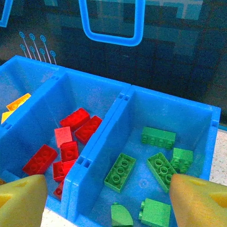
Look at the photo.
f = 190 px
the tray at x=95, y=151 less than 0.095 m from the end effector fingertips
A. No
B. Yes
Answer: A. No
